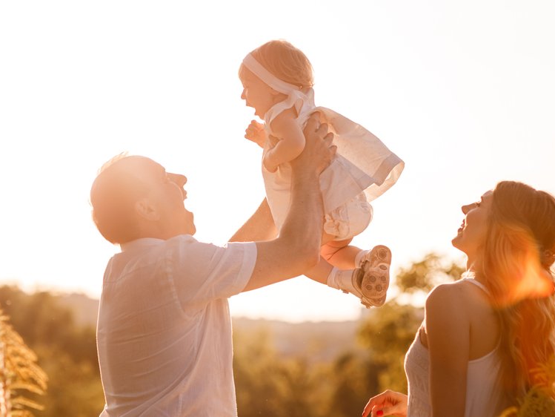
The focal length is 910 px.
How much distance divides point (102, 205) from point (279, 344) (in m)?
55.2

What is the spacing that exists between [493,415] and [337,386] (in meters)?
39.8

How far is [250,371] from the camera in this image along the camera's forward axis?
1743 inches

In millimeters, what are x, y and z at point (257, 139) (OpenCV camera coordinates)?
(-94, -325, 4267)

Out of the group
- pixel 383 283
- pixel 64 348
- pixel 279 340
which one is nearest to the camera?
pixel 383 283

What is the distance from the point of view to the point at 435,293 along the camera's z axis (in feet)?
10.4

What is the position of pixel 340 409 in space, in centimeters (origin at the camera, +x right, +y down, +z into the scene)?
(285, 908, 4115)

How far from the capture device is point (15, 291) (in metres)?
38.3

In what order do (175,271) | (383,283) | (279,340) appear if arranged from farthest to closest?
1. (279,340)
2. (383,283)
3. (175,271)

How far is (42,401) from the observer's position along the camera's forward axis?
35112 millimetres

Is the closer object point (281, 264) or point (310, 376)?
point (281, 264)

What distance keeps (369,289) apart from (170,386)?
3.67 ft

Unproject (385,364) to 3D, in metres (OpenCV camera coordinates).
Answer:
(4.67, 6.73, 39.12)

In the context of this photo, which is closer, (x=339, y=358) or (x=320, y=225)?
(x=320, y=225)

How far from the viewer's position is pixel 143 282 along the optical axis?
3231 millimetres

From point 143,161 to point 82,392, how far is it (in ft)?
105

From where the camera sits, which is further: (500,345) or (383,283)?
(383,283)

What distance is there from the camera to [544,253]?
3377 mm

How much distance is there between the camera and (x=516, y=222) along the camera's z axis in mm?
3318

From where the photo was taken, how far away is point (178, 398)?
10.6 feet

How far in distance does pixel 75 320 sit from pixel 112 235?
39369 millimetres

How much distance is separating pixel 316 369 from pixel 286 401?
2840 millimetres

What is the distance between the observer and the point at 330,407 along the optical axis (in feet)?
136
